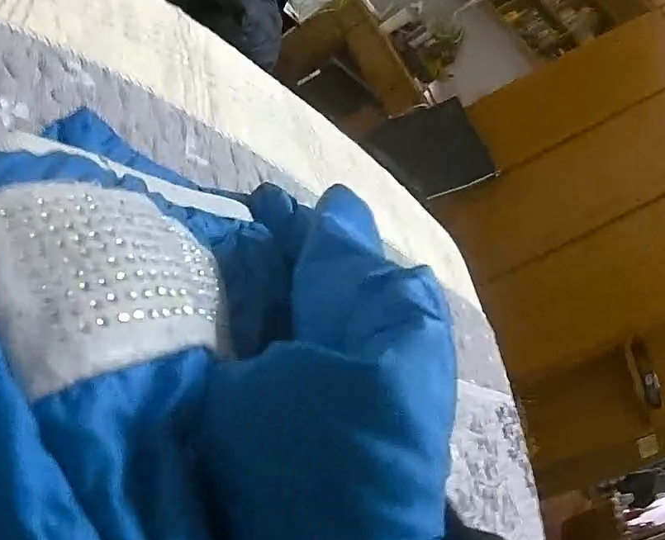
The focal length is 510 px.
The depth of pixel 603,97 is 173.0 cm.
Measured from the camera, pixel 500,68 is 267.8 cm away.
The range offset of pixel 510,406 beyond pixel 110,419 is 65.2 cm.
Along the camera's viewing axis, pixel 315,49 is 265.2 cm out.
From the camera, pixel 449,299 is more distant than pixel 18,191 by 57.5 cm.
